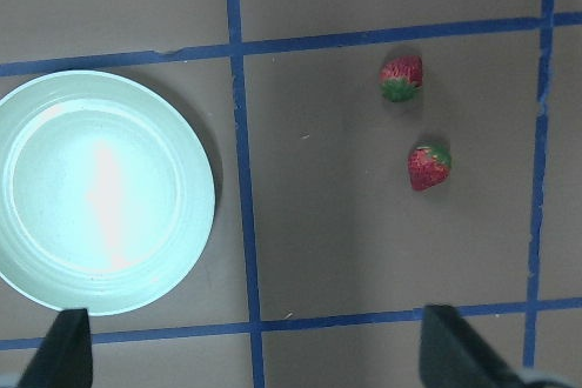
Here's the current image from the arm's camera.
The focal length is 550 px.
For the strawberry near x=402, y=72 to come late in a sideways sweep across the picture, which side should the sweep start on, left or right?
left
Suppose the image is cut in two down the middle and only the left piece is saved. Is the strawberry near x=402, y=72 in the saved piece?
no
